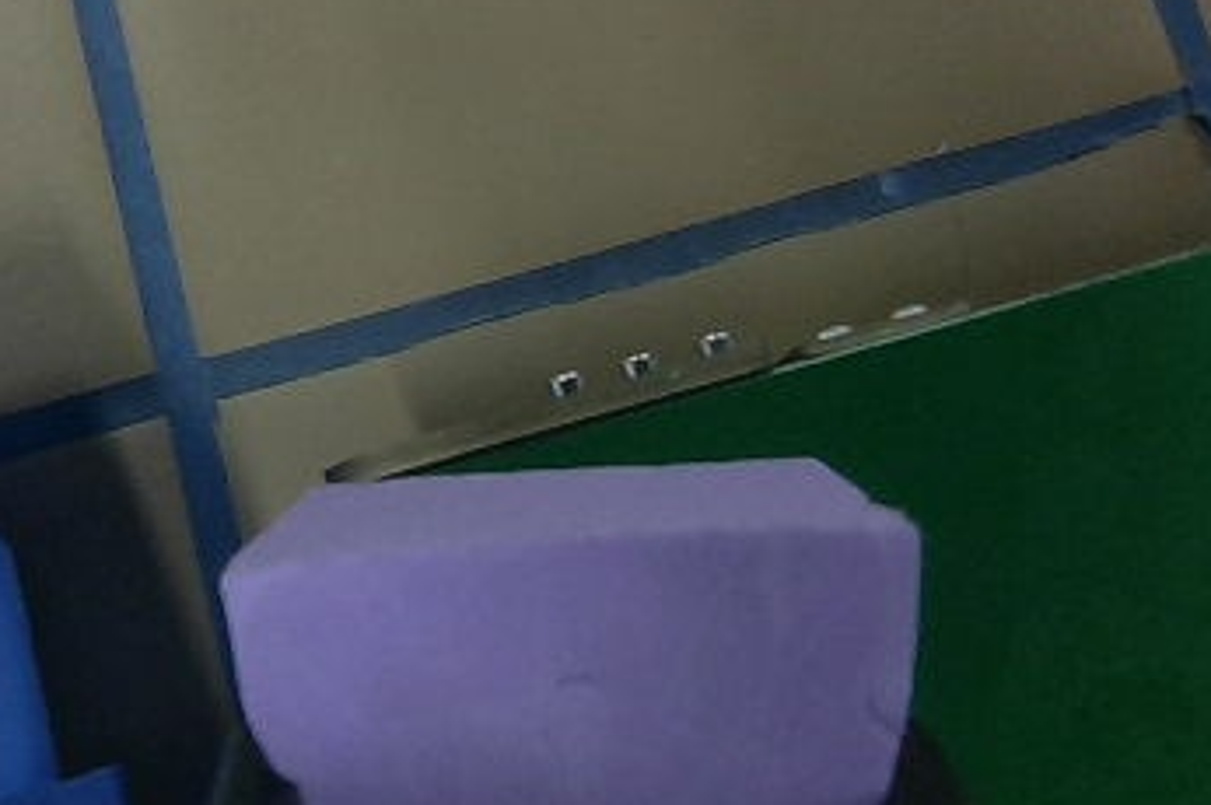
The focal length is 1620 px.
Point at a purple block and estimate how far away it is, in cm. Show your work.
Pixel: (582, 712)
Endpoints: (274, 766), (890, 766)
Apparent span = 890 - 274 = 616 px
True span ≈ 5.3 cm
Depth = focal length × true span / apparent span = 1620 × 5.3 / 616 = 13.9 cm
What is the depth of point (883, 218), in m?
0.36
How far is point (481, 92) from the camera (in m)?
0.37
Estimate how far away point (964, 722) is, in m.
0.26
